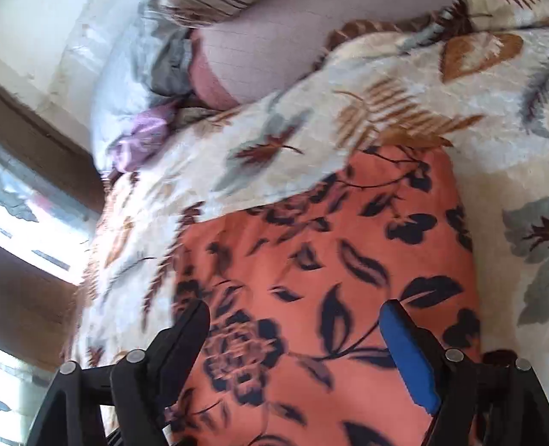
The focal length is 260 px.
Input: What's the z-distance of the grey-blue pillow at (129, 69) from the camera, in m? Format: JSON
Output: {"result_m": 0.507}
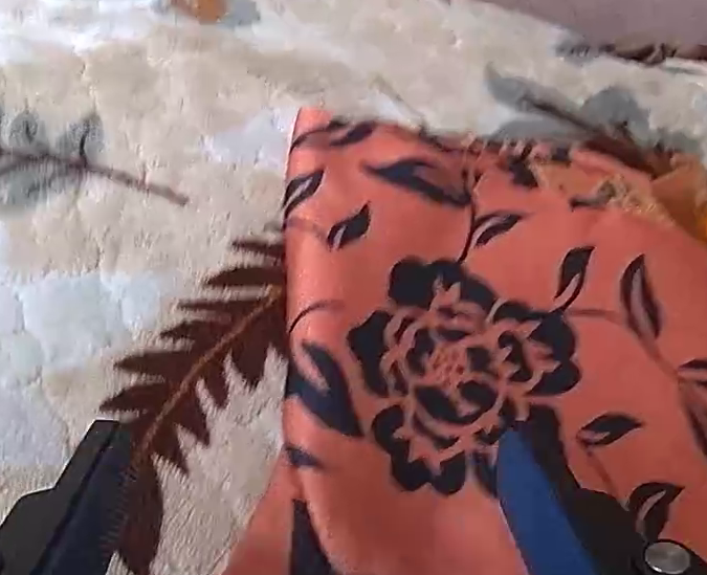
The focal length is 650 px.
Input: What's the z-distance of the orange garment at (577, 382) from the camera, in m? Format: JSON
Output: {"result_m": 0.177}
